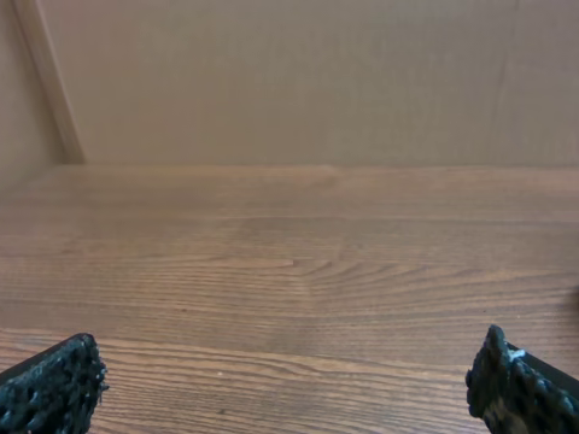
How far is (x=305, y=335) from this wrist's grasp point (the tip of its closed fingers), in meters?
0.233

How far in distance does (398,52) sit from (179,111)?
0.341 metres

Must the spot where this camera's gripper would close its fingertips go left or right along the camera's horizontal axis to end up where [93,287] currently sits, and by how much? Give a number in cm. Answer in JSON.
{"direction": "left", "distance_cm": 19.8}

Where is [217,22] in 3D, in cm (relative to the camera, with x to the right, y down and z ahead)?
(-10.0, -27.3, 54.8)

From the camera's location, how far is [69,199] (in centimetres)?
58.0

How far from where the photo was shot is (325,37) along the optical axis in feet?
1.751

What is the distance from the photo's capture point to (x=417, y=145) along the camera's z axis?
0.583m

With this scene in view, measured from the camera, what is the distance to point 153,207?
1.761ft

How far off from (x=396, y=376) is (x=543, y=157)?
1.489ft

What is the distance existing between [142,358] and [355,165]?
0.418 metres

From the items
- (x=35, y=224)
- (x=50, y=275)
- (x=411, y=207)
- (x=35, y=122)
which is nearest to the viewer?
(x=50, y=275)

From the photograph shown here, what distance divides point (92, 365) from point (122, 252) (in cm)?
38.2

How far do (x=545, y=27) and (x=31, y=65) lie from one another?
760mm

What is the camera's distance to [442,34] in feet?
1.665

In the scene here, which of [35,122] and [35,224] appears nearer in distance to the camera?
[35,224]

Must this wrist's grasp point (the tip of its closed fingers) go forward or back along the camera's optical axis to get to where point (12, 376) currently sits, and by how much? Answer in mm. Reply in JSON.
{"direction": "back", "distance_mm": 25}

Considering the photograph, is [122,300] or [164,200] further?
[164,200]

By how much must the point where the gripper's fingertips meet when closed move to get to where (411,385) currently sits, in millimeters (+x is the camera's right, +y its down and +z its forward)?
(85, 84, 177)

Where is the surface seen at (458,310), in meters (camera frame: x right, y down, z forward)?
(0.144, 0.080, 0.330)

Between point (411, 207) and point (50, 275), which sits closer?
point (50, 275)

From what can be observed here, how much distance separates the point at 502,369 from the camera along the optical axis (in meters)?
0.086

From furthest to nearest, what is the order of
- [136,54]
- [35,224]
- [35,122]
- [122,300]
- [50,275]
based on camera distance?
[35,122] > [136,54] > [35,224] > [50,275] > [122,300]

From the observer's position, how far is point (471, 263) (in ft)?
1.257

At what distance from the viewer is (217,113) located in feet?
2.013

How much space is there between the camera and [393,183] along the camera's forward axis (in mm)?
547

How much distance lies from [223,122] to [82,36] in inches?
9.61

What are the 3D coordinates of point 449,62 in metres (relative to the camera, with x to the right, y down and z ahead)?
(0.215, -0.208, 0.522)
